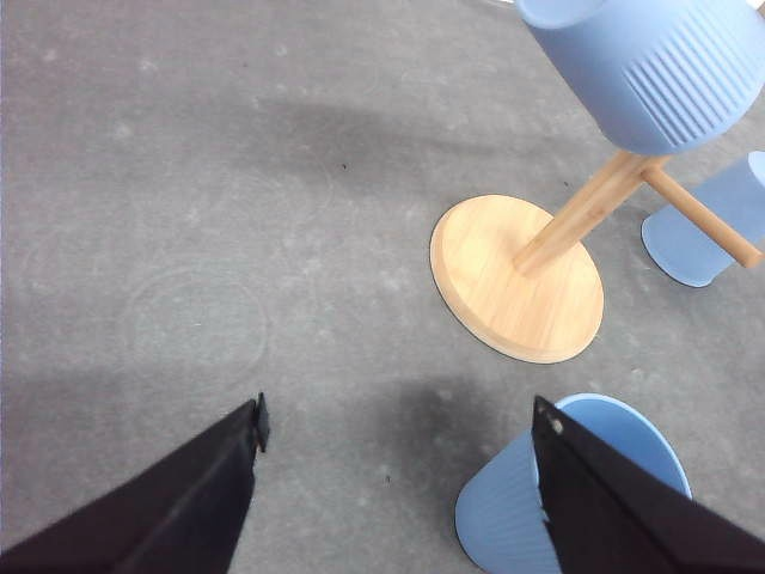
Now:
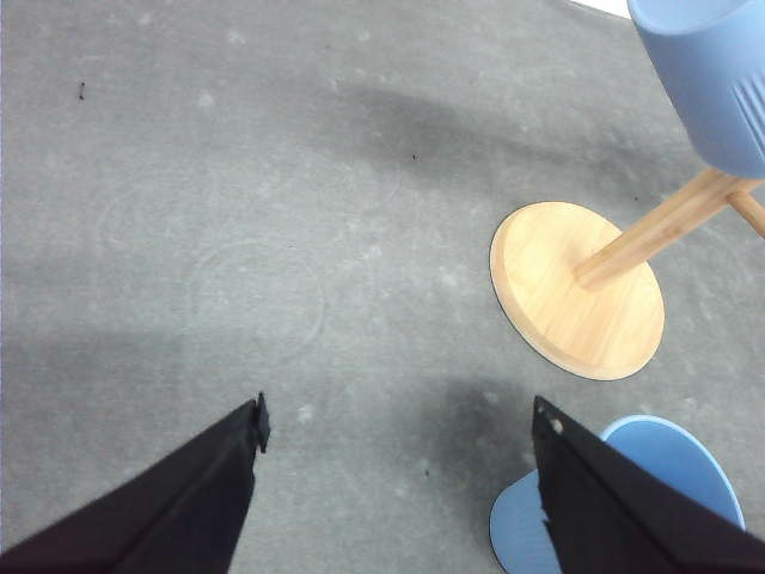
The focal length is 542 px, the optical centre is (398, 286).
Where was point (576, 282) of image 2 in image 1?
[516, 271]
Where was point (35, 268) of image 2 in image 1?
out of view
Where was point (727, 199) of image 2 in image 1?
[641, 176]
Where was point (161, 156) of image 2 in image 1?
[81, 193]
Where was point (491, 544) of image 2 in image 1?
[458, 540]
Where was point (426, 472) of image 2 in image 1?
[387, 478]
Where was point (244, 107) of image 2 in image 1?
[163, 134]
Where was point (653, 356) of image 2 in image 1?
[596, 334]
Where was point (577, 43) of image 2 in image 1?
[495, 38]
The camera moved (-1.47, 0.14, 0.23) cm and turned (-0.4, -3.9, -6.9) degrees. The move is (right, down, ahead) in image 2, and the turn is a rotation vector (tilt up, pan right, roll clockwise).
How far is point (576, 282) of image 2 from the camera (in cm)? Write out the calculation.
Match in image 1: (516, 271)
Lens distortion: small
Without the rotation = (516, 271) rotated by (0.4, 3.9, 6.9) degrees = (556, 284)
Parallax in x = 556 - 576 = -20 px
Pixels from centre = 556 - 398 = 158 px
Depth = (focal length * move right - pixels from centre * move ahead) / parallax = (542 * (-1.47) - 158 * 0.23) / (-20) = (-796.74 - 36.34) / (-20) = -833.08 / (-20) = 41.7 cm
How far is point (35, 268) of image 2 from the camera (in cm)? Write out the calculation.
Match in image 1: out of view, so can't triangulate
Depth: about 29.8 cm
